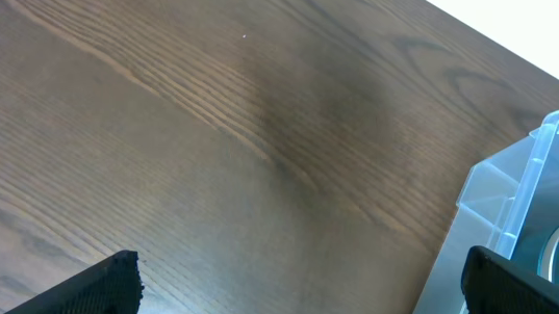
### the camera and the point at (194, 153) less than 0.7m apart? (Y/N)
Y

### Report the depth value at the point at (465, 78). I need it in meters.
0.474m

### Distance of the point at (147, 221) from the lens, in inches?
14.4in

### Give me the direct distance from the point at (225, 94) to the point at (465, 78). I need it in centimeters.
34.4cm

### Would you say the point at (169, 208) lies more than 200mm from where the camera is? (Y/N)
Y

